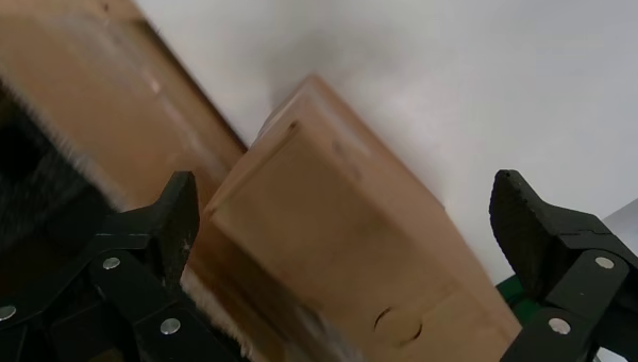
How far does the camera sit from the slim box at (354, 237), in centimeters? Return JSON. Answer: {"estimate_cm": 17.5}
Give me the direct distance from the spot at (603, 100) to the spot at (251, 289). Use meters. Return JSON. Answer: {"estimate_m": 0.303}
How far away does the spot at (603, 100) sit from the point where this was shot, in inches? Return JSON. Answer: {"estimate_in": 14.3}
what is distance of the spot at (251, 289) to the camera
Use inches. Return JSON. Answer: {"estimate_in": 11.0}
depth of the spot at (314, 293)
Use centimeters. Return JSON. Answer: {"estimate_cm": 18.5}
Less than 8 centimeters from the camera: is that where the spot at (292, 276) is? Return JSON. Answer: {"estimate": false}
